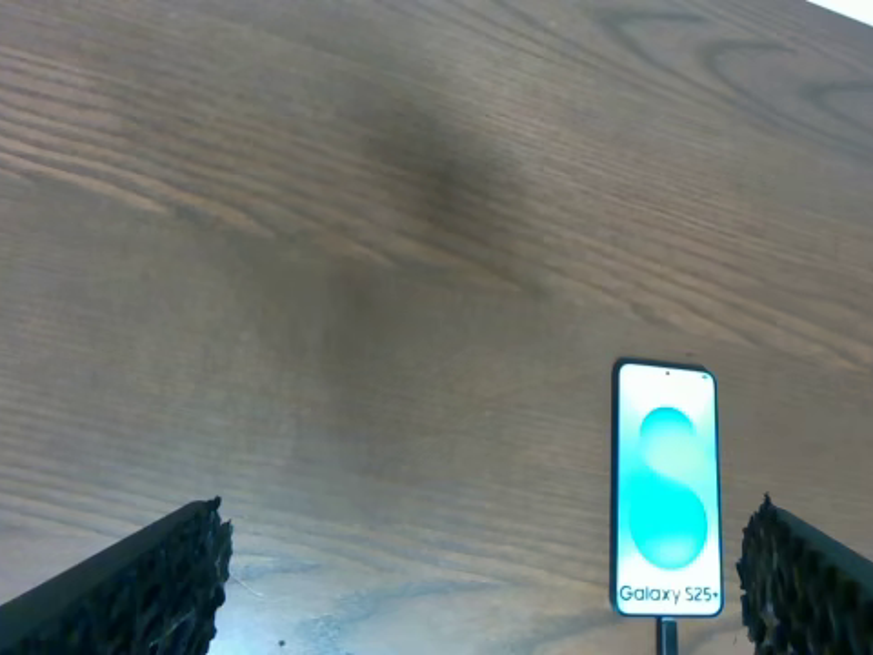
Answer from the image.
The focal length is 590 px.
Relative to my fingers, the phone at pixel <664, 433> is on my right.
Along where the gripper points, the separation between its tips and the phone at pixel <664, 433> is 24.9 cm.
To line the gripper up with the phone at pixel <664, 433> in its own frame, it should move 11.5 cm right and 16.2 cm down.
